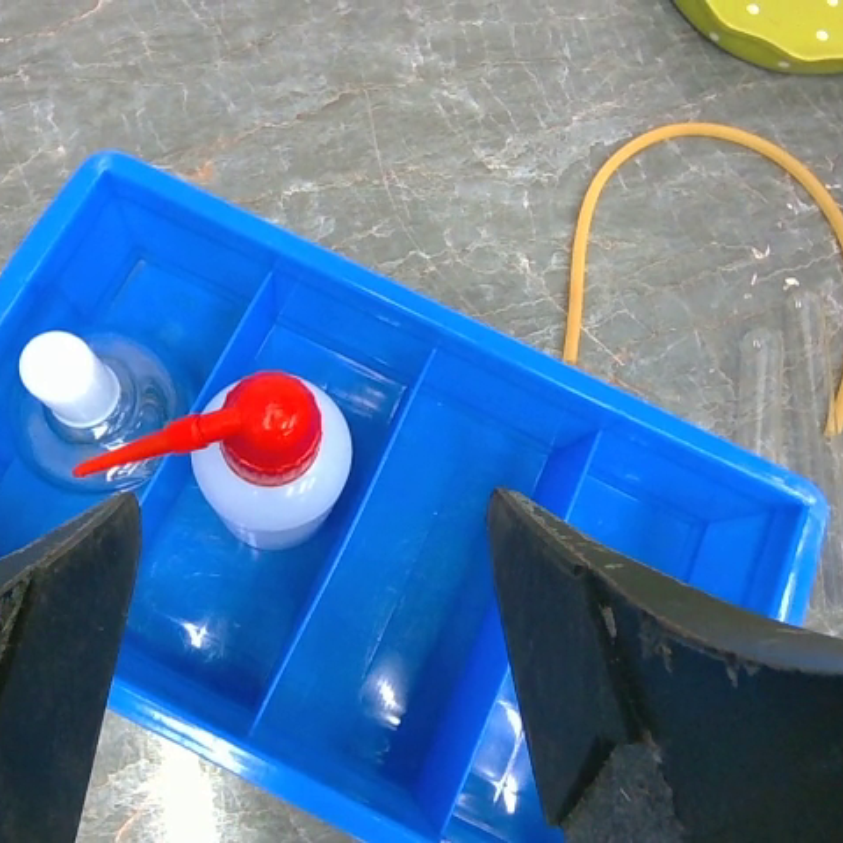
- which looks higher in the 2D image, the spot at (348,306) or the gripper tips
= The spot at (348,306)
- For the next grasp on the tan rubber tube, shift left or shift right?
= right
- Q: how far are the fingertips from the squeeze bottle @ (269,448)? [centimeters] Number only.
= 6.2
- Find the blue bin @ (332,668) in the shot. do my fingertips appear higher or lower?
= Higher
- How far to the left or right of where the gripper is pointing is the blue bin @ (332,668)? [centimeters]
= right by 0.8
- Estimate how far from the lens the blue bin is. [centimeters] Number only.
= 32.6
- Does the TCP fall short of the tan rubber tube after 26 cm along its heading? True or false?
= True
